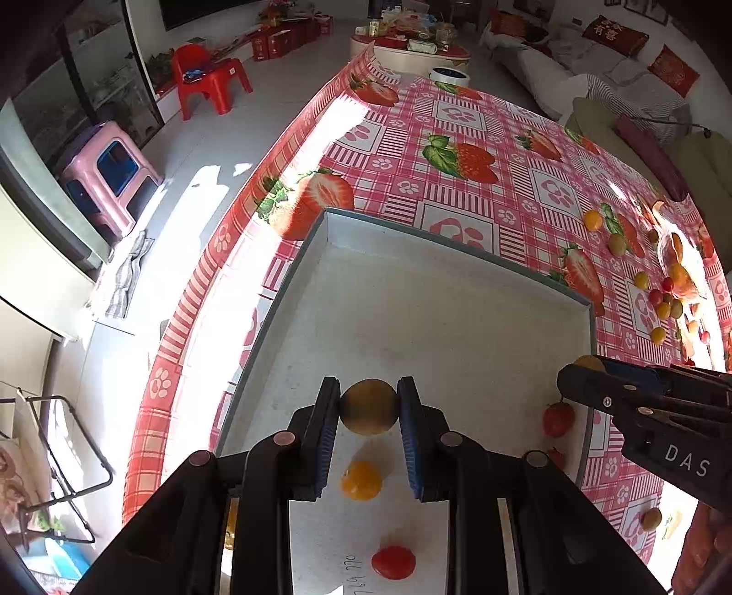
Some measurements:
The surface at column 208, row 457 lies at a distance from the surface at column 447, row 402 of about 136 mm.
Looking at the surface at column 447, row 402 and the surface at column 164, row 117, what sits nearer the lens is the surface at column 447, row 402.
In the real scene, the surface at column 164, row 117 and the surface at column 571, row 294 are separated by 2132 mm, point to point.
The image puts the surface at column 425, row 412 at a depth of 92 mm.
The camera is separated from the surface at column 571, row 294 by 165 mm.
